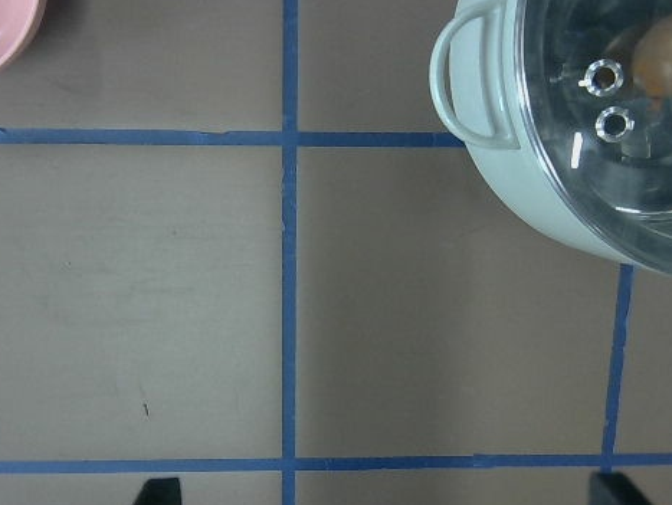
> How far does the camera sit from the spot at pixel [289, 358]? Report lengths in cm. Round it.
I'd say 47 cm.
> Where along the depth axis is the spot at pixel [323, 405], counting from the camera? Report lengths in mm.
Estimated at 483 mm.
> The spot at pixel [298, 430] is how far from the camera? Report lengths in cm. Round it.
Somewhere near 49 cm.
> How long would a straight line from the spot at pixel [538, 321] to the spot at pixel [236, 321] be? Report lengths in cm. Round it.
I'd say 22 cm.
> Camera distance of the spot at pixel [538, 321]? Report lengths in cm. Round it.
Roughly 48 cm.
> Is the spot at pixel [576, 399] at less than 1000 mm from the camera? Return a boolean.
true
